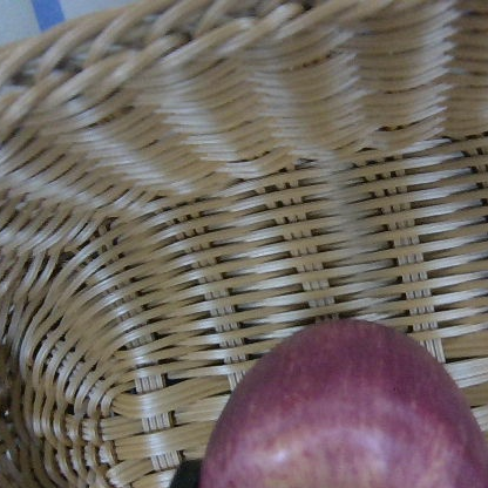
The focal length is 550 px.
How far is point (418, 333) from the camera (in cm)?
17.8
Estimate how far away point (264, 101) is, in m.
0.144
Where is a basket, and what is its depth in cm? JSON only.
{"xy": [169, 184], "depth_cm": 17.3}
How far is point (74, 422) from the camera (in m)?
0.194
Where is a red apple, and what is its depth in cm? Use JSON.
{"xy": [346, 454], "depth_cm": 12.0}
